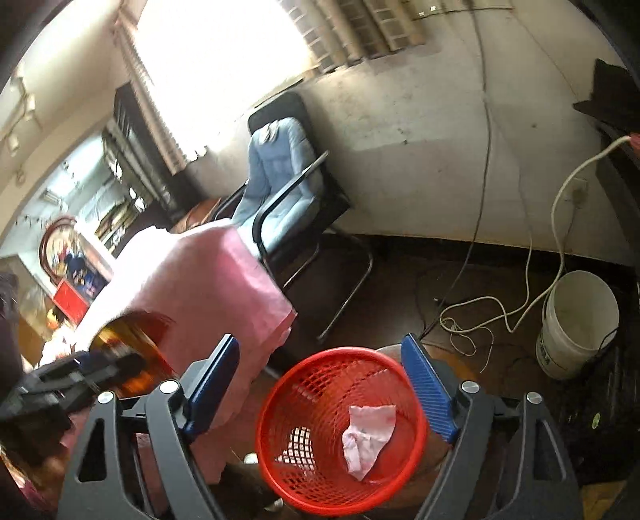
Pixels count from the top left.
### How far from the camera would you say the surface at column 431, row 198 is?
83.4 cm.

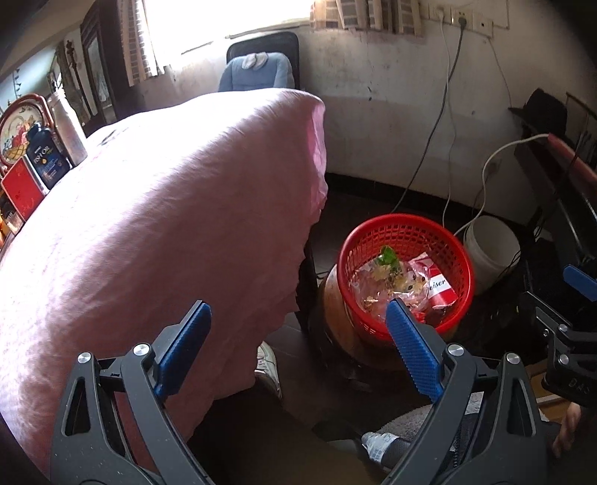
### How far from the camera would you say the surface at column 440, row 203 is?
101.0 cm.

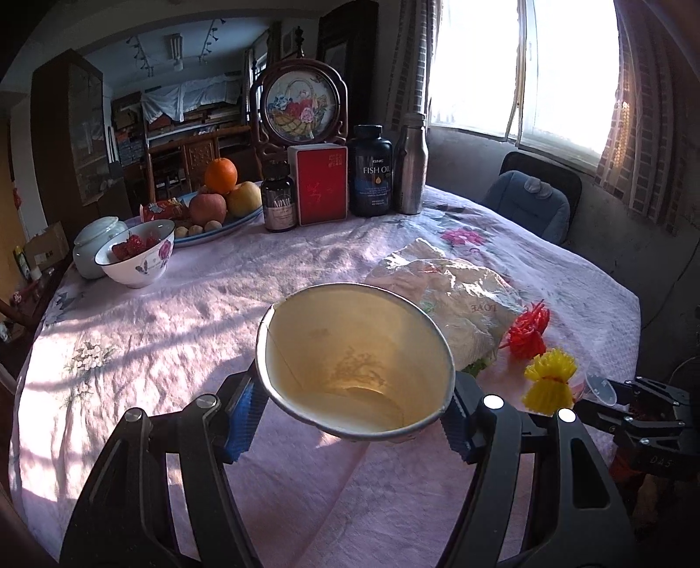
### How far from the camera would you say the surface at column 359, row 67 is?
139.9 cm.

